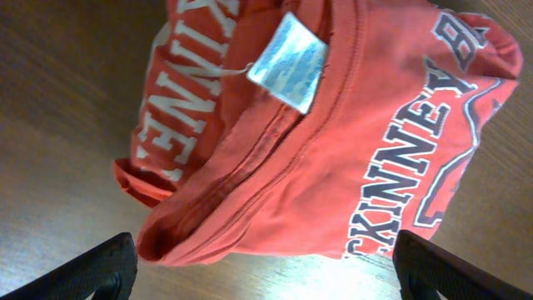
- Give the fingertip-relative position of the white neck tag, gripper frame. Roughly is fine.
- right by 1 cm, up by 5 cm, forward by 6 cm
